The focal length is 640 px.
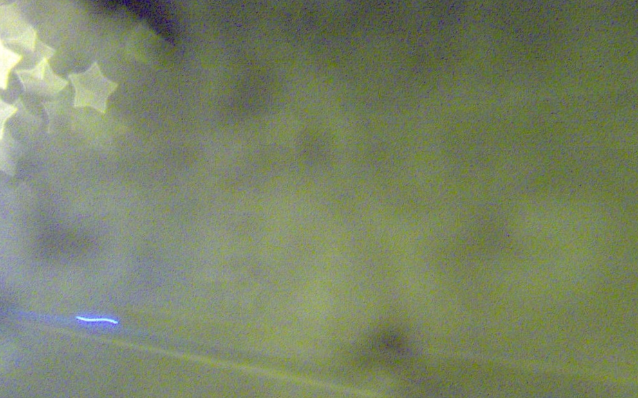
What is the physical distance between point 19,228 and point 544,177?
10578 millimetres

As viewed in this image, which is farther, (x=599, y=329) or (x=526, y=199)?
(x=526, y=199)

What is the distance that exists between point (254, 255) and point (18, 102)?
683 cm

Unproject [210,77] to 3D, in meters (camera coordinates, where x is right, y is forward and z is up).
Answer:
(-1.55, 9.13, 1.68)

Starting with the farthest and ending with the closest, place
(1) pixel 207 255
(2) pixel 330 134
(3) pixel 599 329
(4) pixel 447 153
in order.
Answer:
(1) pixel 207 255, (2) pixel 330 134, (4) pixel 447 153, (3) pixel 599 329

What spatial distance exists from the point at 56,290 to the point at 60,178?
2061 mm

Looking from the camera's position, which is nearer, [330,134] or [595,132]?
[595,132]

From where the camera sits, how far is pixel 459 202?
273 inches

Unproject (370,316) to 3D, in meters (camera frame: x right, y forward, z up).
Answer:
(0.59, 7.42, -1.32)

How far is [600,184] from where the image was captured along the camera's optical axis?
239 inches

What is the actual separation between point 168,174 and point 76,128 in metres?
2.74

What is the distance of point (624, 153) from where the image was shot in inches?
234

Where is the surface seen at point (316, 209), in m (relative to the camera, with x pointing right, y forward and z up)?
(-0.04, 8.12, -0.13)

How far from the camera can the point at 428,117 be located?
715 centimetres

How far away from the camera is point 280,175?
8.57m

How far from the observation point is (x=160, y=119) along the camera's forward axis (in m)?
9.97

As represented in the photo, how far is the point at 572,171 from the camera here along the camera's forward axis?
20.6 feet

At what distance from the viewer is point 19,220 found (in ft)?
42.4

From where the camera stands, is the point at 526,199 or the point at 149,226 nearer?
the point at 526,199

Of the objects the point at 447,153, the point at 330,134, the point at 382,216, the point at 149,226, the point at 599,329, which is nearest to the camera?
the point at 599,329

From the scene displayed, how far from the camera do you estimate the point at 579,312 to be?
6.04 m

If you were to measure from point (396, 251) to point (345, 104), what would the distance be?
73.4 inches

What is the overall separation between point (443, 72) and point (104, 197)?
665 cm
